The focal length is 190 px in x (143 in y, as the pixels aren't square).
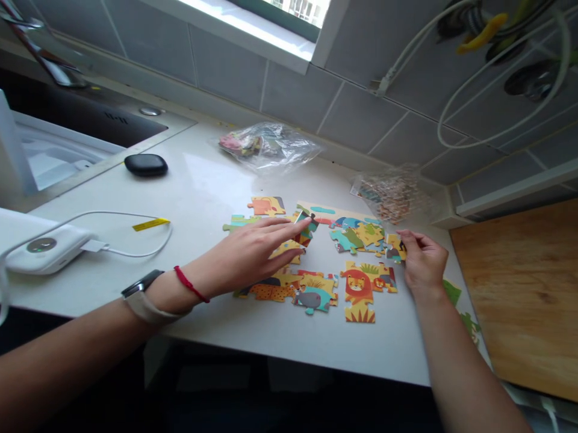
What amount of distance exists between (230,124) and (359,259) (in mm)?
529

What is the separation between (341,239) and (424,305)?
0.606ft

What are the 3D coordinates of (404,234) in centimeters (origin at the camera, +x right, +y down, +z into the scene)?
(20.4, 4.1, 31.1)

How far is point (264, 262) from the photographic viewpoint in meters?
0.219

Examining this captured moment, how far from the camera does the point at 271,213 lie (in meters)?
0.362

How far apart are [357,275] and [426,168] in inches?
17.87

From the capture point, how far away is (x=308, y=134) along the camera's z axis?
450 millimetres

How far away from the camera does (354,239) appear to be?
0.365m

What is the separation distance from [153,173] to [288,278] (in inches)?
12.70

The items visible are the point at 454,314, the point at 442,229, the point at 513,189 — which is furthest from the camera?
the point at 442,229

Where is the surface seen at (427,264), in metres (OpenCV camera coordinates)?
(0.223, 0.102, 0.280)

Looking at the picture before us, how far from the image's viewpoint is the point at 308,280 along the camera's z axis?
0.300 m

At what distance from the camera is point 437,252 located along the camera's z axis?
0.291 meters

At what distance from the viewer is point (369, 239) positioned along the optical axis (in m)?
0.376

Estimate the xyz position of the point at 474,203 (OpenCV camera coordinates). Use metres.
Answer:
(0.425, -0.038, 0.379)

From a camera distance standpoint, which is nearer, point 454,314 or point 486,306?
point 454,314

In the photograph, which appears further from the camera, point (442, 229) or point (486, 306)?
point (442, 229)

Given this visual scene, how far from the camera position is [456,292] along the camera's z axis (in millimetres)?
352

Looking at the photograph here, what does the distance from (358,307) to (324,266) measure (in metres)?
0.096

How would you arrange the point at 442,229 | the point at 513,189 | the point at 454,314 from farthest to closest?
1. the point at 442,229
2. the point at 513,189
3. the point at 454,314

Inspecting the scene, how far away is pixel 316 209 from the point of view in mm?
393

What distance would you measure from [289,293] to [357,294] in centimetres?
11.7

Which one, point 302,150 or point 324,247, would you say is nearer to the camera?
point 324,247
